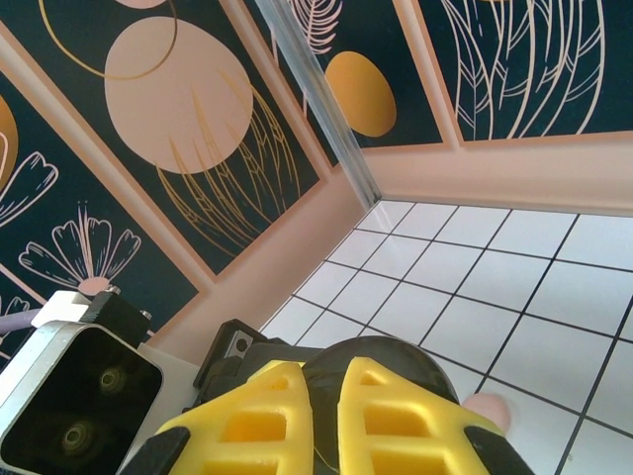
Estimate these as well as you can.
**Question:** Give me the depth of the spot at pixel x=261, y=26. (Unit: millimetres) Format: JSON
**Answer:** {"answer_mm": 730}

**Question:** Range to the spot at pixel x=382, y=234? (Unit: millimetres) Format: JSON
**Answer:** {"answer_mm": 784}

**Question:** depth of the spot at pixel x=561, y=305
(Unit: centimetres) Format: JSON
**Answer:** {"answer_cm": 48.0}

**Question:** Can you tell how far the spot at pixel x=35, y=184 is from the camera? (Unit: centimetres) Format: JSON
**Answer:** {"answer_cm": 55.7}

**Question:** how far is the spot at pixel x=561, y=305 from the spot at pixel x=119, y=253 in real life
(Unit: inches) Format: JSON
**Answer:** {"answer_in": 25.5}

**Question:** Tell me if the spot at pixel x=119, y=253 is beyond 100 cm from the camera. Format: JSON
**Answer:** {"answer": false}

